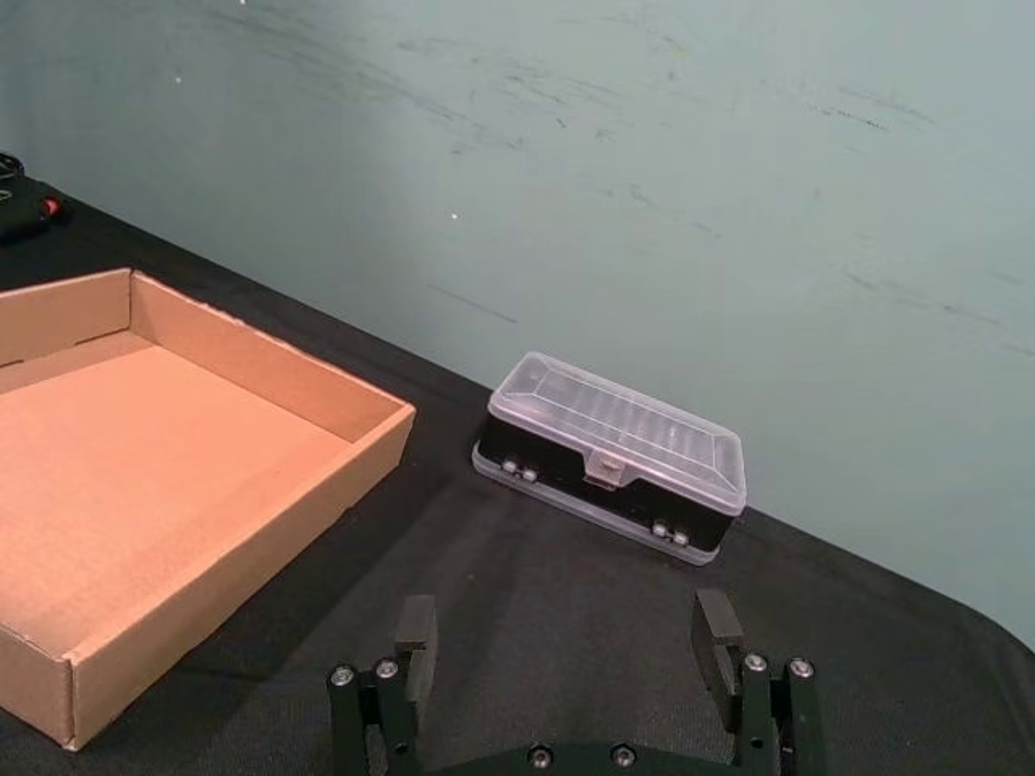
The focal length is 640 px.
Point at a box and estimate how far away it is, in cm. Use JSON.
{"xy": [608, 453], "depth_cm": 35.4}
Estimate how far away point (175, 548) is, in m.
0.262
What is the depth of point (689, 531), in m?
0.363
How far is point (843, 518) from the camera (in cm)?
69.6
